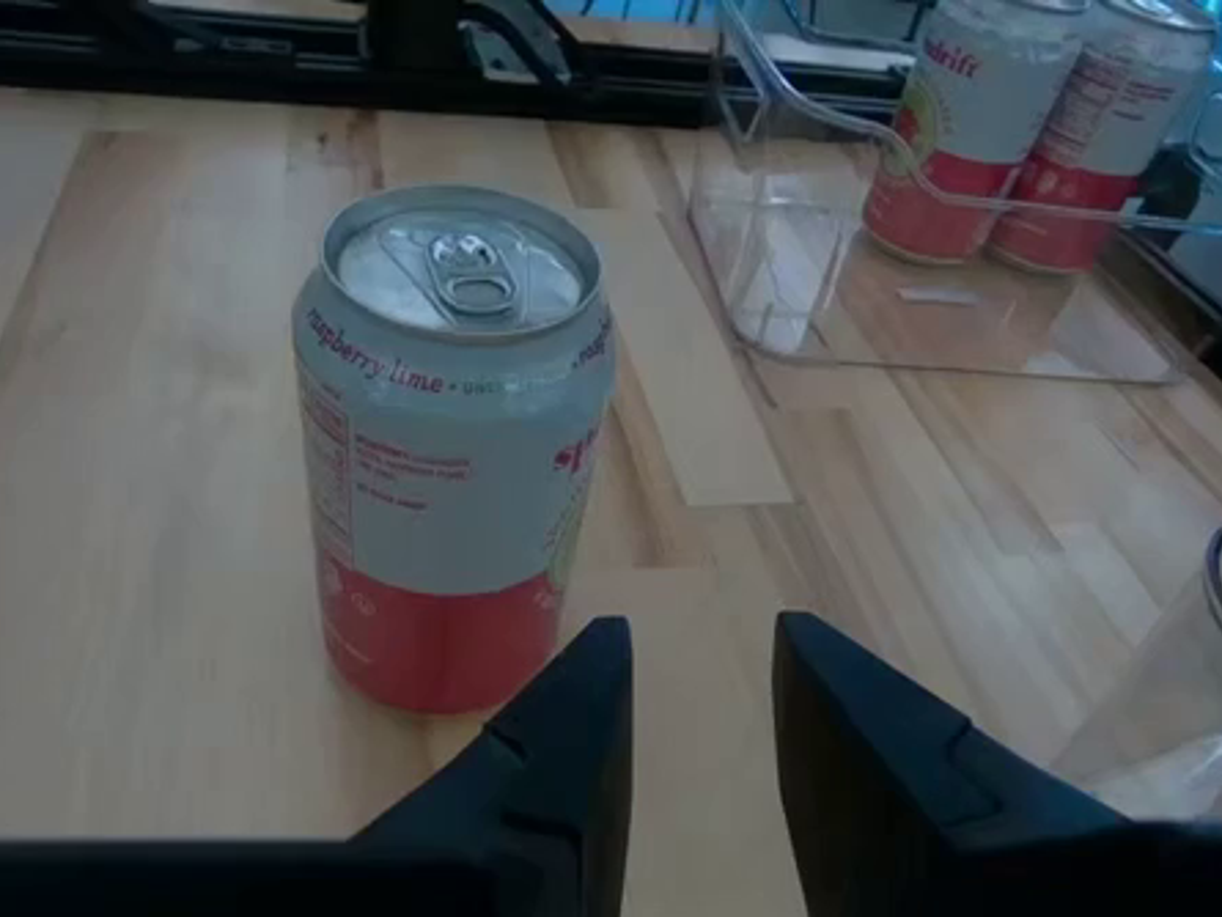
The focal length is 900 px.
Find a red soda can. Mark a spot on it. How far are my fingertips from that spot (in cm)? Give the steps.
Where the fingertips would meet: at (684, 653), depth ~ 10.9 cm
Red soda can: at (1000, 45), depth ~ 36.9 cm
Forward = object depth - fingertip depth = 36.9 - 10.9 = 26.0 cm
Right of the fingertips ~ 15.7 cm
Down from the fingertips ~ -20.8 cm
Distance = sqrt(forward**2 + right**2 + down**2) = sqrt(26.0**2 + 15.7**2 + (-20.8)**2) = 36.8 cm
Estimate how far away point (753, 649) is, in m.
0.273
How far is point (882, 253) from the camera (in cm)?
45.7
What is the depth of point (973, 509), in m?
0.335
